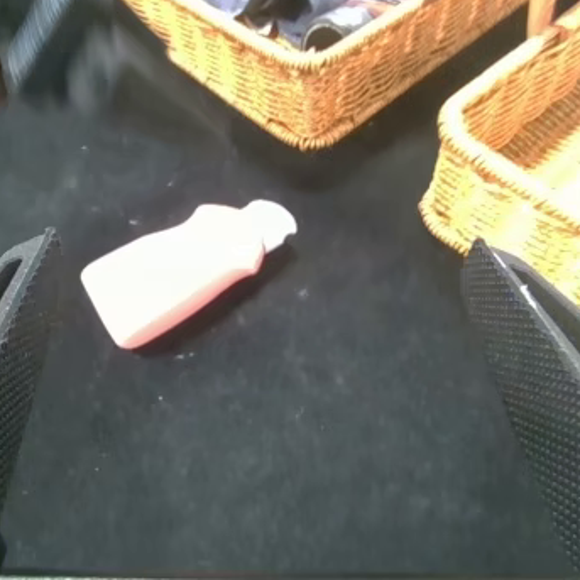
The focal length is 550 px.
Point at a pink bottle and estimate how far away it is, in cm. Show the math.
Pixel: (151, 283)
Edges: (98, 314), (285, 212)
Span in pixels = √((285 - 98)² + (314 - 212)²) = 213 px
True span ≈ 11.7 cm
Depth = focal length × true span / span in pixels = 550 × 11.7 / 213 = 30.2 cm
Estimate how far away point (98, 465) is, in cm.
26.3
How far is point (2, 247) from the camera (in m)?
0.349
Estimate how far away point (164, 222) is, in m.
0.338
